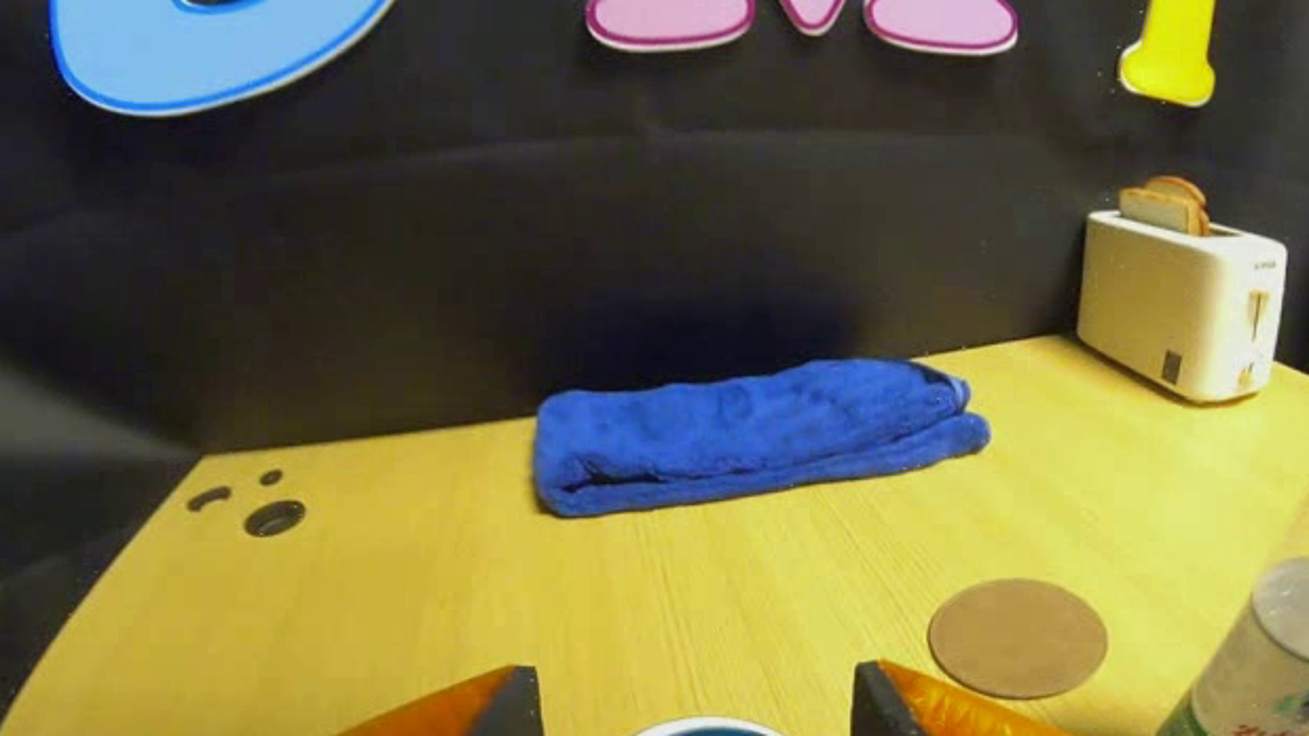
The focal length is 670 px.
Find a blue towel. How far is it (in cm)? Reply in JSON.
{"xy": [688, 443], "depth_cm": 50.7}
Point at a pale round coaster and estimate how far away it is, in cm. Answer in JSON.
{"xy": [1018, 633], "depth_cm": 28.2}
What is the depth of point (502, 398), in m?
0.571
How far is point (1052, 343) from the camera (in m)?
0.632
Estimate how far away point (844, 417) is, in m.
0.513
